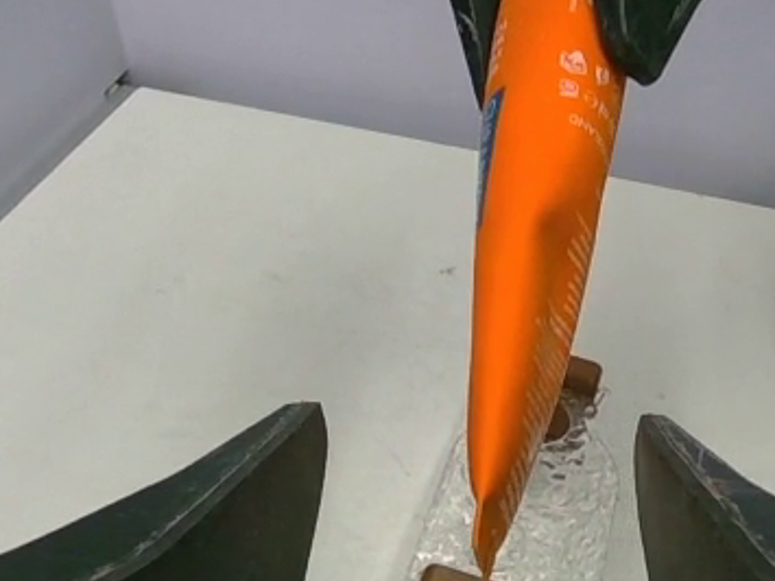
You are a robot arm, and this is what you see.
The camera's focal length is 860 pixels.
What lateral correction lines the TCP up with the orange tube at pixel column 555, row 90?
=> right by 1.4 centimeters
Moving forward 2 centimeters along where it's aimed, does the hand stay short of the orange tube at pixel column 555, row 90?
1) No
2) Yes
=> 2)
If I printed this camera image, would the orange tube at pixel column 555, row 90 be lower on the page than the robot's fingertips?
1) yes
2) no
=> 2)
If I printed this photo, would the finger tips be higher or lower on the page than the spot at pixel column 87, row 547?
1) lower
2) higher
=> 2)
